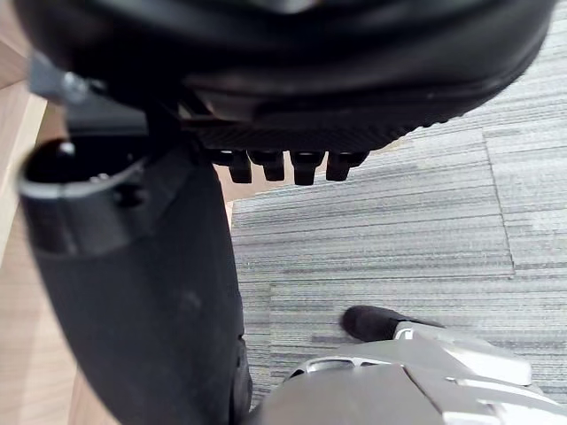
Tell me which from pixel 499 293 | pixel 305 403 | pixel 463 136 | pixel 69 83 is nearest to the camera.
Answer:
pixel 69 83

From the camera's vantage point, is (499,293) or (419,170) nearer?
(499,293)

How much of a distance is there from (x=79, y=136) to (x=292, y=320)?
2.003ft

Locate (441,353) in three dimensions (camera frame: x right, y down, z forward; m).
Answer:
(0.064, 0.058, 0.112)

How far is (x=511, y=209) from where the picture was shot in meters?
0.536

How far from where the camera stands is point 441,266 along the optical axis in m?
0.546

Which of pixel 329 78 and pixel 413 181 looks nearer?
pixel 329 78

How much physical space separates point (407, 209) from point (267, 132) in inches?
23.53

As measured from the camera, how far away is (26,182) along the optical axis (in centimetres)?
4.7

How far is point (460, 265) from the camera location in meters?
0.536

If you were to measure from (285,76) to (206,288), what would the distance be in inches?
1.91

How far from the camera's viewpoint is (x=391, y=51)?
4.4 cm

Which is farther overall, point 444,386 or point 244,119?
point 444,386

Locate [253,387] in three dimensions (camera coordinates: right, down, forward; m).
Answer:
(-0.079, 0.379, 0.589)

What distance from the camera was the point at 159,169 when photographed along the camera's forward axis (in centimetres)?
5.2

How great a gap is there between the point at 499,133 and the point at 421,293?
39.2 cm

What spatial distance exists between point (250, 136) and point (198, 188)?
18mm

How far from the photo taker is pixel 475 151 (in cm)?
58.8

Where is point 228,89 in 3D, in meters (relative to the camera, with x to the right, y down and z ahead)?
(-0.011, -0.023, 0.050)

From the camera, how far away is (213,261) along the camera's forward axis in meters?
0.067

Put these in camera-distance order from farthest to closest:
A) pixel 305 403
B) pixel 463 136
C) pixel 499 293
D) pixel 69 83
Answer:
pixel 463 136, pixel 499 293, pixel 305 403, pixel 69 83

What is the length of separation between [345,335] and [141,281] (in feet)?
1.926

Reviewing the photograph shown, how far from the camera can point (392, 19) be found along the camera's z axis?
40mm
